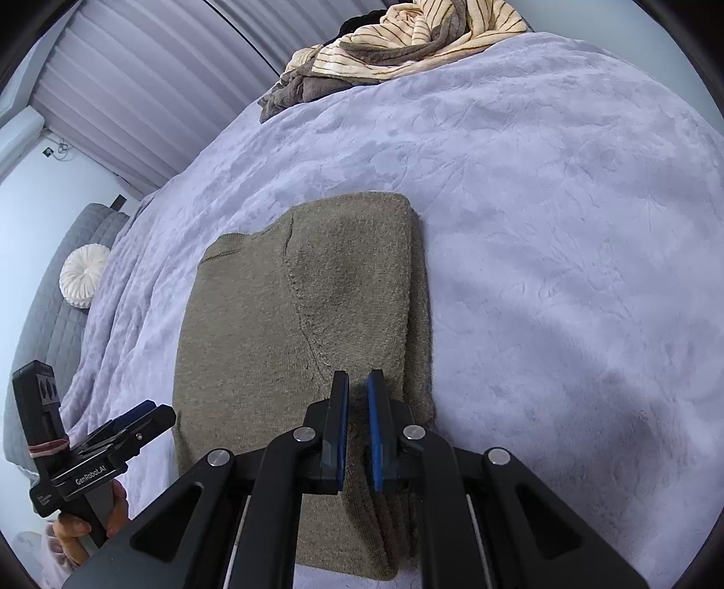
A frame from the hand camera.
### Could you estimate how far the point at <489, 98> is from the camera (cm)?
17.8

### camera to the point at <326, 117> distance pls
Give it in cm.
33.5

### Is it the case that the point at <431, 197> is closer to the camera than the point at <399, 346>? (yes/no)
No

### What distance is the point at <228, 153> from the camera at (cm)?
67.6

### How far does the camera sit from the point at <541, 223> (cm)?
13.4

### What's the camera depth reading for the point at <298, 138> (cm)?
36.3

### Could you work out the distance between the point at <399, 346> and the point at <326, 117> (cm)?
36.1

